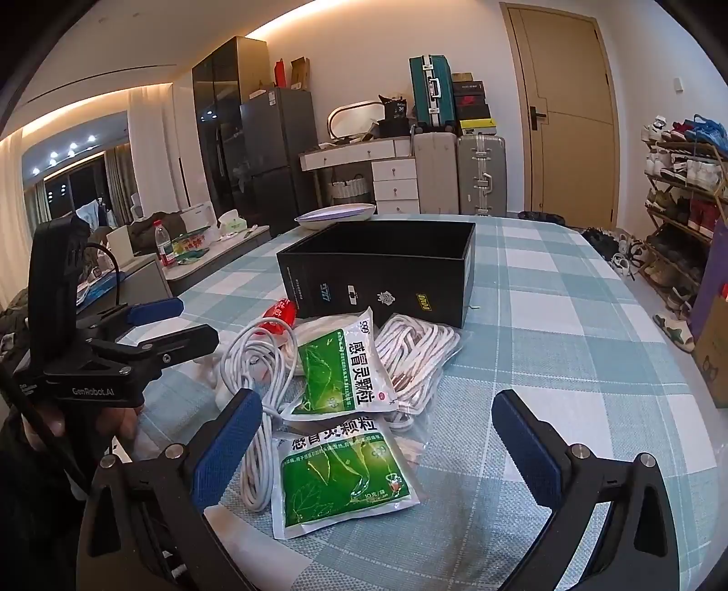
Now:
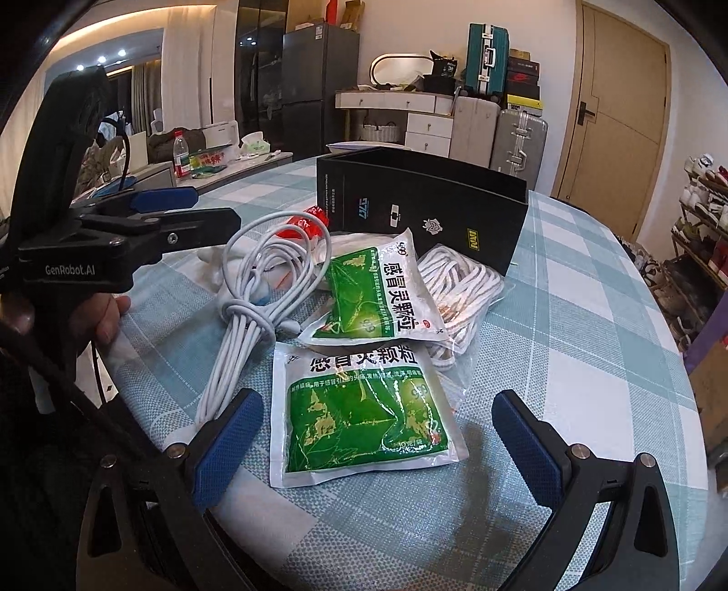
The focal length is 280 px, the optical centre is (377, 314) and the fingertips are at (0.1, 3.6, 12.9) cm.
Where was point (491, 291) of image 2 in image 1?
[445, 348]
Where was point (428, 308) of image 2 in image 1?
[384, 382]
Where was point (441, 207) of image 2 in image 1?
[390, 279]
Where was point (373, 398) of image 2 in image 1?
[340, 463]
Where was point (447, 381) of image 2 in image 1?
[406, 440]
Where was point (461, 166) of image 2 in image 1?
[408, 228]
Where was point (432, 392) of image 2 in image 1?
[392, 450]
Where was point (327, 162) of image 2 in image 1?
[285, 256]
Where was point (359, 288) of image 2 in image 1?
[329, 369]
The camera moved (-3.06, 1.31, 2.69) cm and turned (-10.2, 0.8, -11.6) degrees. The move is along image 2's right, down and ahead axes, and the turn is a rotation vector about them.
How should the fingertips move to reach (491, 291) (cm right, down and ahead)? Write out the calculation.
In image 1: (445, 348)
Lens distortion: too large to triangulate
Depth ≈ 16.9 cm
Right of the camera ≈ 7.3 cm
Down from the camera ≈ -1.5 cm
From the fingertips = (right, down, depth) − fingertips = (7.3, -1.5, 16.9) − (0.1, 3.6, 12.9) = (7.2, -5.1, 4.0) cm
Would closing now pinch that exact spot? no
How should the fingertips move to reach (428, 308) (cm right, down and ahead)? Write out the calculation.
In image 1: (384, 382)
Lens distortion: small
Without the rotation = (384, 382) rotated by (10.2, -0.8, 11.6) degrees = (371, 331)
Parallax in x = 371 − 428 = -57 px
Pixels from centre = 371 − 377 = -6 px
Depth = (focal length × move right − pixels from centre × move ahead) ÷ parallax = (280 × (-3.06) − (-6) × 2.69) ÷ (-57) = (-856.8 − (-16.14)) ÷ (-57) = -840.66 ÷ (-57) = 14.7 cm
Right of the camera = (x − centre x) × depth ÷ focal length = (428 − 377) × 14.7 ÷ 280 = 2.7 cm
Down from the camera = (y − centre y) × depth ÷ focal length = (308 − 314) × 14.7 ÷ 280 = -0.3 cm
From the fingertips = (right, down, depth) − fingertips = (2.7, -0.3, 14.7) − (0.1, 3.6, 12.9) = (2.6, -3.9, 1.8) cm
Would closing now pinch that exact spot? no
